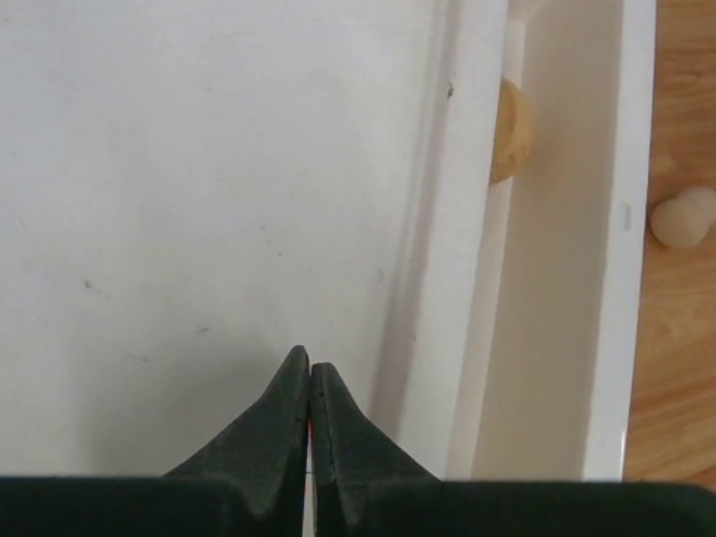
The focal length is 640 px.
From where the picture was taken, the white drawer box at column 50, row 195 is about 14.9 centimeters away.
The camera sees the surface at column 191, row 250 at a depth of 15.4 centimeters.
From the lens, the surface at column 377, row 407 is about 16.1 centimeters away.
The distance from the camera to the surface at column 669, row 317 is 48.0 centimeters.
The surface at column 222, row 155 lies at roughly 16.2 centimeters from the camera.
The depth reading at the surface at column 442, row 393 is 15.5 centimeters.
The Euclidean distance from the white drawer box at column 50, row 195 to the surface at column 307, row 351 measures 7.3 centimeters.
